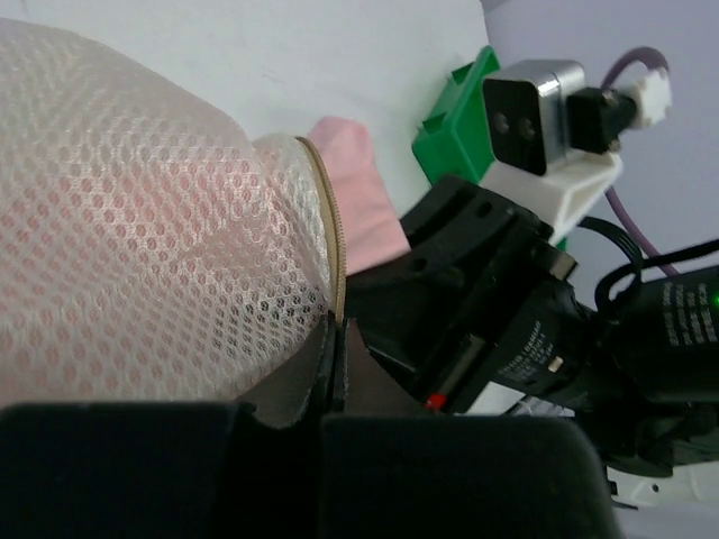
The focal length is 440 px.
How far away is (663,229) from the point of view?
2.302ft

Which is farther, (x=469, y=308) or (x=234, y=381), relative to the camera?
(x=469, y=308)

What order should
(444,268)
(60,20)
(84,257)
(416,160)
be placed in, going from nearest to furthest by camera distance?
(84,257) → (444,268) → (60,20) → (416,160)

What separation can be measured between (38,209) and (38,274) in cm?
1.8

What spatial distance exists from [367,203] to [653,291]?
0.134 m

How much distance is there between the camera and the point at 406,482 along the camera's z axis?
0.099 feet

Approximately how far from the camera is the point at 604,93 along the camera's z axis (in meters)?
0.161

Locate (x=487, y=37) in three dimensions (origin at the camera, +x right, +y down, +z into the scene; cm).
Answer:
(23.6, -42.9, 79.6)

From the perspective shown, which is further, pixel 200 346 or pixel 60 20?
pixel 60 20

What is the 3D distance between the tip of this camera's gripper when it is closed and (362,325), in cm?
2.8

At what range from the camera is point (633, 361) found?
0.191 metres

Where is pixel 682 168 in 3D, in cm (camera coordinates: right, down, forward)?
(50.9, -16.2, 68.1)

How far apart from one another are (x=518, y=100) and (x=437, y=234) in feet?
0.211

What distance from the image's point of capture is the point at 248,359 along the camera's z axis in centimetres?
13.8

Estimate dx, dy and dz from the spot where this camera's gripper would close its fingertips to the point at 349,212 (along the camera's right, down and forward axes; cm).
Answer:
(0.3, -3.9, 1.0)

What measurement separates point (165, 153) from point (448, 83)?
575mm

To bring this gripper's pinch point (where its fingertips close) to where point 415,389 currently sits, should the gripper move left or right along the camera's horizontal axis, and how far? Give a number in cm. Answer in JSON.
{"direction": "right", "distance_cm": 2.9}

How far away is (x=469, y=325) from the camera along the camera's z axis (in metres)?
0.175

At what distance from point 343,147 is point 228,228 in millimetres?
51

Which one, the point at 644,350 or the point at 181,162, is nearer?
the point at 181,162

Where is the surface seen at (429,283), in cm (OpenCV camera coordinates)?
(2.8, 0.4, 17.0)

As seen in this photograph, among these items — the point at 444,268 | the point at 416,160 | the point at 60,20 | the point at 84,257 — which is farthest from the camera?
the point at 416,160

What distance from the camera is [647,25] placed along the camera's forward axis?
69.7 cm

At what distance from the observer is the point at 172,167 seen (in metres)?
0.129

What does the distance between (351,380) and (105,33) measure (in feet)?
0.925

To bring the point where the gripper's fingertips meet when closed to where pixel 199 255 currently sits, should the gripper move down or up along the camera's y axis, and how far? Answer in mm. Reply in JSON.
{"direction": "up", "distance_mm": 23}

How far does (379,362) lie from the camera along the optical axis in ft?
0.593
